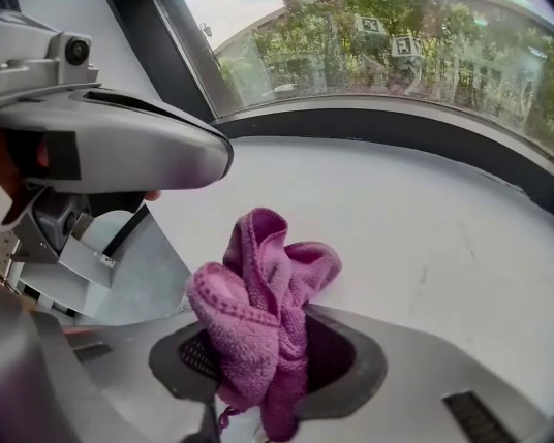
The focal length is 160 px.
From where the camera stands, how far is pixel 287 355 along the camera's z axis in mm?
65

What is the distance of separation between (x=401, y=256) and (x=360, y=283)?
0.144 ft

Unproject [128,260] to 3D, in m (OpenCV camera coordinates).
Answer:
(-1.250, 0.330, 0.987)

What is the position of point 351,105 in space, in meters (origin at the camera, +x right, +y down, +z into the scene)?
(0.117, -0.179, 0.199)

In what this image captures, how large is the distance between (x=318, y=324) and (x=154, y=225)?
1567 millimetres

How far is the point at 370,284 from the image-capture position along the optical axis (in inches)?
4.21

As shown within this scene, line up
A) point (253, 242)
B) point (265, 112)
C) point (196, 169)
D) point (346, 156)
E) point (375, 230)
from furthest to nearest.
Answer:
point (265, 112) > point (346, 156) > point (375, 230) > point (253, 242) > point (196, 169)

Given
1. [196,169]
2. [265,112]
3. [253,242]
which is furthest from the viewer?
[265,112]

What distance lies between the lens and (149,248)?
39.93 inches

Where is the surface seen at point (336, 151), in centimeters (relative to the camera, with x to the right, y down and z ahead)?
(9.3, -10.9, 22.5)

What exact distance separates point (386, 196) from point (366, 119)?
13.0 cm

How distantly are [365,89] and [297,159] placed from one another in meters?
0.192

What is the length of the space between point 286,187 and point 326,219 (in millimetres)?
76

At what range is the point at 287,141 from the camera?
11.48 inches

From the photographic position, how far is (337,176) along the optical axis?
0.191 meters

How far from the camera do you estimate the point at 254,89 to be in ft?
1.141

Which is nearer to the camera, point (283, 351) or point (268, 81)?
point (283, 351)

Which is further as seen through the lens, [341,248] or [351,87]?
[351,87]

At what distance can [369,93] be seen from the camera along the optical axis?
21.2 cm

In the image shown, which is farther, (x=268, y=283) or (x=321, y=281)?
(x=321, y=281)

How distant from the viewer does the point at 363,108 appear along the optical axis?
18.2cm

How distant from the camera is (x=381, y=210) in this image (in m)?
0.142

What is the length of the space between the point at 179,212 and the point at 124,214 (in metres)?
1.532
